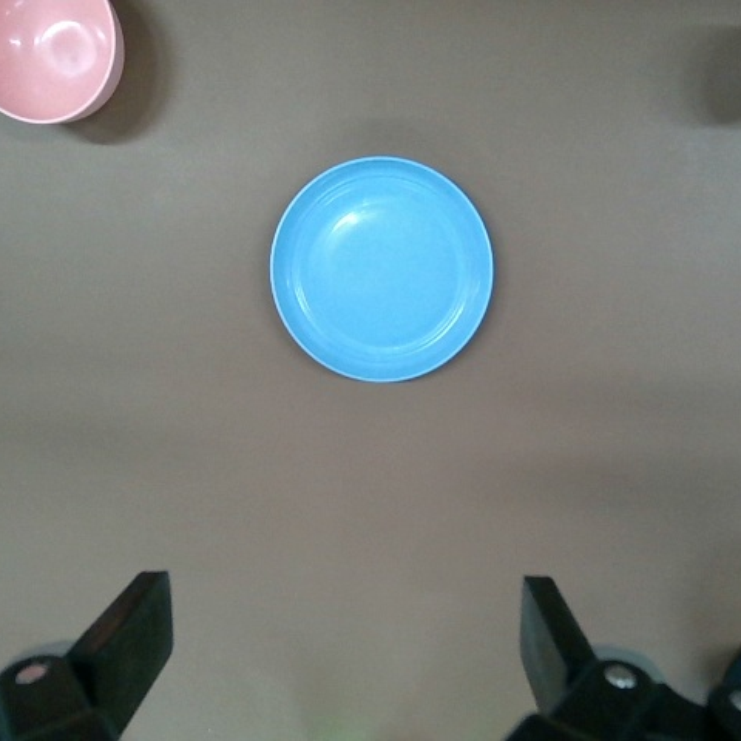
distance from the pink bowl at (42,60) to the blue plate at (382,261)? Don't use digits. thirty-five centimetres
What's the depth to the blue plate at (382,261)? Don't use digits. fifty-five centimetres
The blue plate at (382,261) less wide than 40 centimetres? yes
